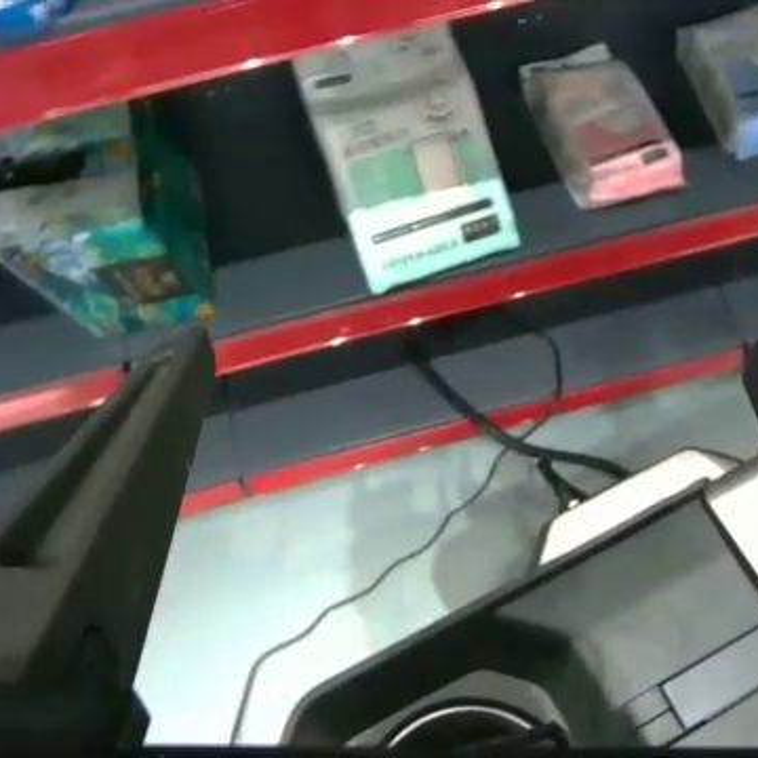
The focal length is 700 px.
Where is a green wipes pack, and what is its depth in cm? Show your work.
Position in the image: (388, 93)
Edge pixels: (333, 178), (485, 126)
Size in the image = √((485 - 333)² + (178 - 126)²) = 161 px
True size ≈ 16.7 cm
Distance = focal length · true size / size in the image = 700 · 16.7 / 161 = 72.6 cm
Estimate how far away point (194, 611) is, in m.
1.143
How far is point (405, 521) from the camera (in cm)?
117.4
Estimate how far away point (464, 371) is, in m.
1.113
